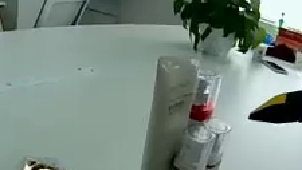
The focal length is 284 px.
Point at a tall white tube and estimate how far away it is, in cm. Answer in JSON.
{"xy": [165, 128], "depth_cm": 25.3}
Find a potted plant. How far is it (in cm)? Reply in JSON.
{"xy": [223, 15], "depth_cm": 96.1}
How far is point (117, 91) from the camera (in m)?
0.631
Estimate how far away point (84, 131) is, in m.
0.465
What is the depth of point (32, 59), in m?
0.774
